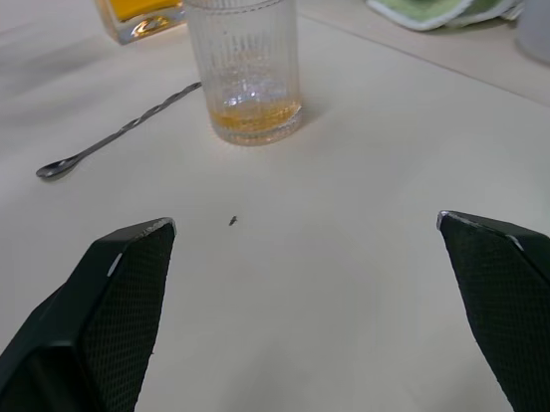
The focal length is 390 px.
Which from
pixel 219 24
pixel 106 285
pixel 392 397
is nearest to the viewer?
pixel 106 285

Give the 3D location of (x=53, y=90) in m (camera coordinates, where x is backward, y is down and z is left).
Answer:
(-0.344, -0.104, 0.199)

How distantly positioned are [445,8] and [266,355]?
0.34 m

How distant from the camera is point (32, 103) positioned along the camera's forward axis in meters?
0.33

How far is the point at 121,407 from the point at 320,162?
0.21 meters

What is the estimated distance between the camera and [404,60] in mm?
336

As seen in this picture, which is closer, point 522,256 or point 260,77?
point 522,256

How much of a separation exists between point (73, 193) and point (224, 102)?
114 millimetres

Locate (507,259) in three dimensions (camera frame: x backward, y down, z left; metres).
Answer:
(-0.074, 0.010, -0.044)

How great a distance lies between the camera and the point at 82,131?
29.5 cm

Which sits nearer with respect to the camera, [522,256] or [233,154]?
[522,256]

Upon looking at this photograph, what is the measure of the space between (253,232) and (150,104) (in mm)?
162

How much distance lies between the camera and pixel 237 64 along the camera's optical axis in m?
0.23

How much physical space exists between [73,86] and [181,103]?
11.5 cm

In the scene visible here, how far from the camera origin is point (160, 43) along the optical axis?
398 millimetres

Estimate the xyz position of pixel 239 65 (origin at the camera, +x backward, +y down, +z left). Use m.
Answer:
(-0.228, -0.083, 0.021)

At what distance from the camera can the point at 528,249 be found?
7.1 cm

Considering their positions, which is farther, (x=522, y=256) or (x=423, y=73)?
(x=423, y=73)

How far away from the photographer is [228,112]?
0.26 meters

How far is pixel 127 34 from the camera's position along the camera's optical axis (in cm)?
39.9

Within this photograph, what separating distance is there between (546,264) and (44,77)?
418 millimetres

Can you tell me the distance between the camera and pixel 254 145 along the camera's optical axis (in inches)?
10.70

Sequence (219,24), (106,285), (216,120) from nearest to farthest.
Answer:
(106,285)
(219,24)
(216,120)
